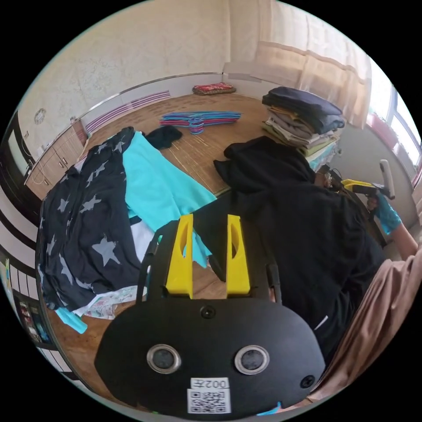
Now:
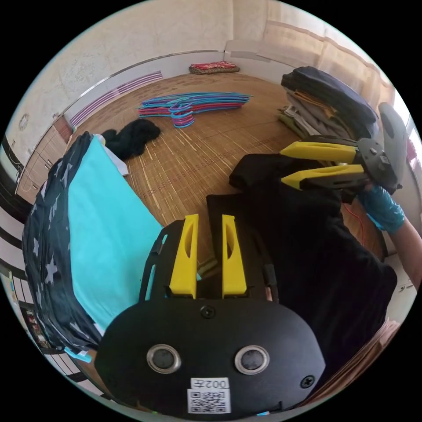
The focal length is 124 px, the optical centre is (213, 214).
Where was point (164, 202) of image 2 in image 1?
[190, 168]
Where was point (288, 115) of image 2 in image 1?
[268, 124]
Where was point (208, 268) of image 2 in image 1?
[219, 195]
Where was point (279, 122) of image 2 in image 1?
[263, 130]
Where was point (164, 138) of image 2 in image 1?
[185, 139]
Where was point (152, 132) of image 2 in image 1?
[177, 135]
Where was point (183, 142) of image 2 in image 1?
[199, 141]
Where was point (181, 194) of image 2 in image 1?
[201, 165]
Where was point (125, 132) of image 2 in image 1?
[159, 132]
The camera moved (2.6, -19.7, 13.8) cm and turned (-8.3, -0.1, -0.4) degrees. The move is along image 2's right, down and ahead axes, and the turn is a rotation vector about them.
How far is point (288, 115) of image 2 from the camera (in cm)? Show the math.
Match in image 1: (268, 124)
Lens distortion: too large to triangulate
Estimated depth ≈ 35.4 cm
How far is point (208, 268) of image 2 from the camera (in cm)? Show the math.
Match in image 1: (219, 195)
Lens distortion: small
Corrected for the turn = (219, 195) rotated by (8.3, 0.1, 0.4) degrees = (220, 176)
Shift in y = 176 − 268 = -92 px
Pixels from centre = 176 − 214 = -38 px
Depth = (focal length × move down − pixels from centre × move ahead) ÷ shift = (124 × (-19.7) − (-38) × 13.8) ÷ (-92) = (-2442.8 − (-524.4)) ÷ (-92) = -1918.4 ÷ (-92) = 20.9 cm
